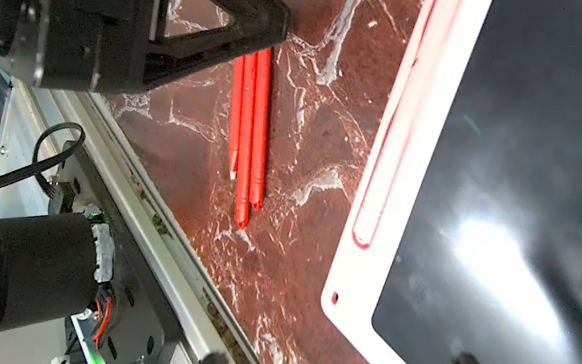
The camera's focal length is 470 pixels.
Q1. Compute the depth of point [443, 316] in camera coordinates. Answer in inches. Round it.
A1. 6 in

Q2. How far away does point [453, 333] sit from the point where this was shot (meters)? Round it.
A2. 0.15 m

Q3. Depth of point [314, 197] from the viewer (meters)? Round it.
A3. 0.20 m

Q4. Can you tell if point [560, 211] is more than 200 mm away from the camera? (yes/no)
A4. No

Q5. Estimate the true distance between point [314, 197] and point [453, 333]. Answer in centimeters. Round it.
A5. 8 cm

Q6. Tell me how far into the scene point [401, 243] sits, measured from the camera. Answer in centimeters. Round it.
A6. 16 cm

